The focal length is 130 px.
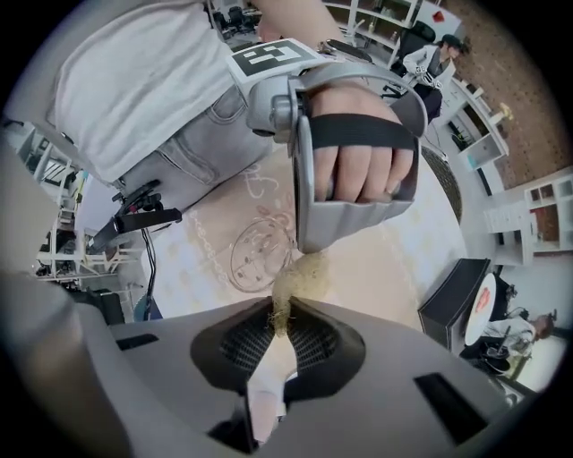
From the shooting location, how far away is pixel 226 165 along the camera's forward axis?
0.738ft

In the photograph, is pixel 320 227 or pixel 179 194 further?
pixel 179 194

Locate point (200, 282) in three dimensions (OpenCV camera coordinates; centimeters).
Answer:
(-17.5, 10.7, 25.1)

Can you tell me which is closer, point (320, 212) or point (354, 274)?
point (320, 212)

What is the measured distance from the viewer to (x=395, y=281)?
0.214 m

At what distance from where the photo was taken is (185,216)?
10.67 inches

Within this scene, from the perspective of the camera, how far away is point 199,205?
0.270 metres

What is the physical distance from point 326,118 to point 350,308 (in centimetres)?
28.1

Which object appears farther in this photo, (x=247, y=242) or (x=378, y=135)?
(x=247, y=242)

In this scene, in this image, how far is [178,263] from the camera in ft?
0.856

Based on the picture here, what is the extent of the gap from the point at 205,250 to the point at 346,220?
0.873 feet

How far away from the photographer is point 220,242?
25.5 centimetres

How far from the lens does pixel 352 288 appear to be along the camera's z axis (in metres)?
0.222

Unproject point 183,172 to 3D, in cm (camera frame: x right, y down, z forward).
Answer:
(-16.2, -9.8, 18.2)

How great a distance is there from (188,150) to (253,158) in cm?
13.4

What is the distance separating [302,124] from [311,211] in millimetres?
57

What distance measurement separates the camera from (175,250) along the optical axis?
26.5 cm
